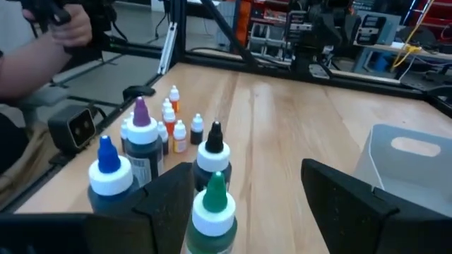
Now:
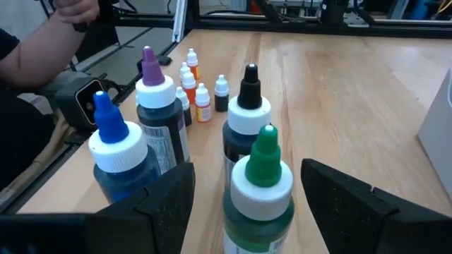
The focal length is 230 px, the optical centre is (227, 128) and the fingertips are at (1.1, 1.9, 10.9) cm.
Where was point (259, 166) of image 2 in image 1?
[211, 198]
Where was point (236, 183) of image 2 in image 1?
[196, 208]
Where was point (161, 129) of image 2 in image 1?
[143, 161]
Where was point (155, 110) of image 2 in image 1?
[140, 145]
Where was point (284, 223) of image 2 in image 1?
[228, 238]
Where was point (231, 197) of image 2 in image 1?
[192, 218]
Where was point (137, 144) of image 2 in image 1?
[126, 175]
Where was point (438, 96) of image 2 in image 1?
[364, 148]
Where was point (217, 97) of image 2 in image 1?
[192, 132]
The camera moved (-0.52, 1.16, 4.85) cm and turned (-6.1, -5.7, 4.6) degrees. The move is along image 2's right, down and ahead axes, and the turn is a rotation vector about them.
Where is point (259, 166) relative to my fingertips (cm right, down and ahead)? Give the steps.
Same point in image 1: (211, 198)
Lens distortion: small
Corrected for the turn = (211, 198) rotated by (6.1, 5.7, -4.6) degrees = (239, 172)
Parallax in x = 239 − 259 = -20 px
Pixels from centre = 239 − 227 = 12 px
Depth = (focal length × move right − pixels from centre × move ahead) ÷ parallax = (230 × (-0.52) − 12 × 4.85) ÷ (-20) = (-119.6 − 58.2) ÷ (-20) = -177.8 ÷ (-20) = 8.9 cm
Right of the camera = (x − centre x) × depth ÷ focal length = (259 − 227) × 8.9 ÷ 230 = 1.2 cm
Down from the camera = (y − centre y) × depth ÷ focal length = (166 − 128) × 8.9 ÷ 230 = 1.5 cm
From the fingertips = (right, down, depth) − fingertips = (1.2, 1.5, 8.9) − (1.1, 1.9, 10.9) = (0.1, -0.4, -2.0) cm
Between the fingers? maybe
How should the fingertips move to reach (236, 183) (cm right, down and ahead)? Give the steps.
Same point in image 1: (196, 208)
Lens distortion: small
Corrected for the turn = (196, 208) rotated by (6.1, 5.7, -4.6) degrees = (225, 182)
Parallax in x = 225 − 236 = -11 px
Pixels from centre = 225 − 227 = -2 px
Depth = (focal length × move right − pixels from centre × move ahead) ÷ parallax = (230 × (-0.52) − (-2) × 4.85) ÷ (-11) = (-119.6 − (-9.7)) ÷ (-11) = -109.9 ÷ (-11) = 10.0 cm
Right of the camera = (x − centre x) × depth ÷ focal length = (236 − 227) × 10.0 ÷ 230 = 0.4 cm
Down from the camera = (y − centre y) × depth ÷ focal length = (183 − 128) × 10.0 ÷ 230 = 2.4 cm
From the fingertips = (right, down, depth) − fingertips = (0.4, 2.4, 10.0) − (1.1, 1.9, 10.9) = (-0.7, 0.5, -0.9) cm
Between the fingers? yes
